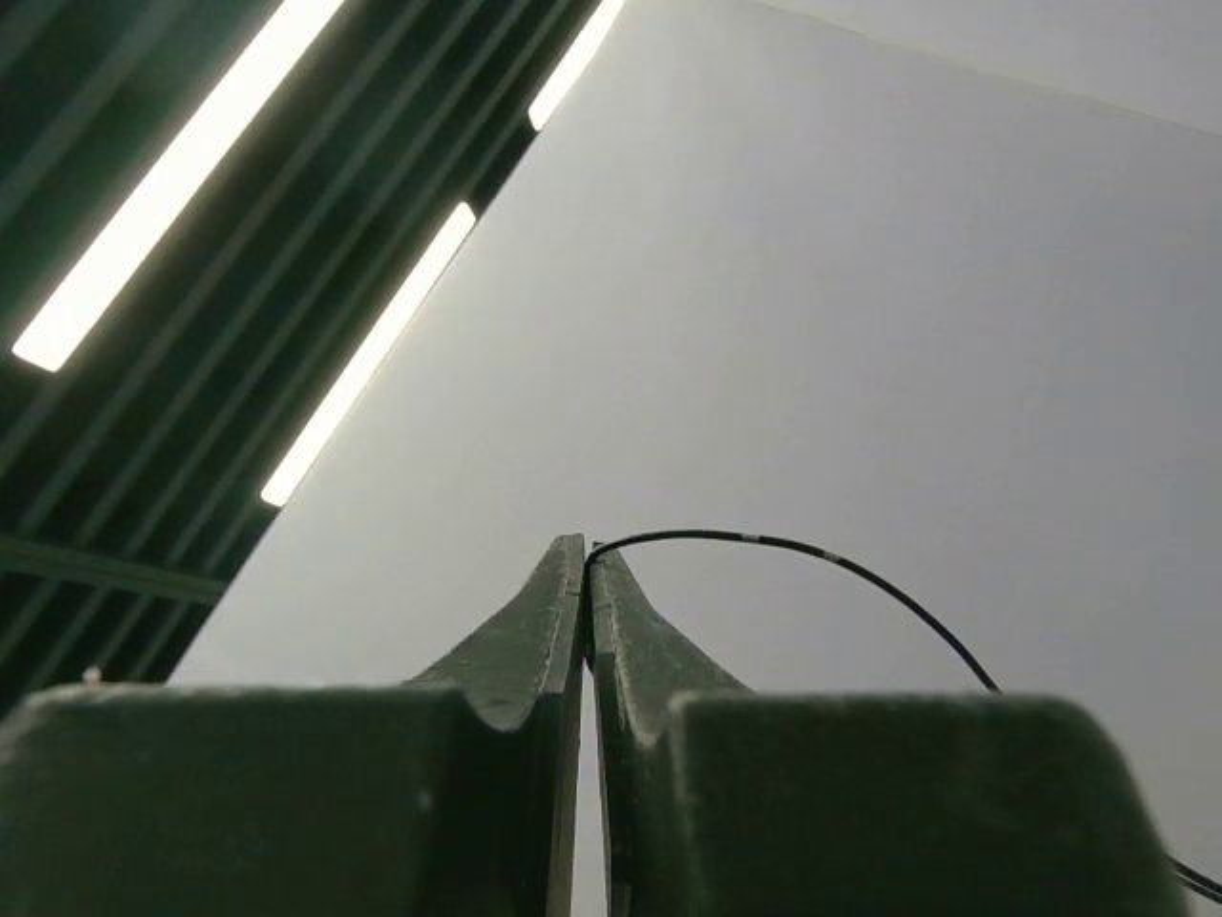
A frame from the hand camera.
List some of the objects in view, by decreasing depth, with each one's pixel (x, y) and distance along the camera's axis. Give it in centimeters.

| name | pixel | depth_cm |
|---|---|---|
| white ceiling light | [592, 35] | 287.2 |
| white ceiling light | [125, 243] | 163.1 |

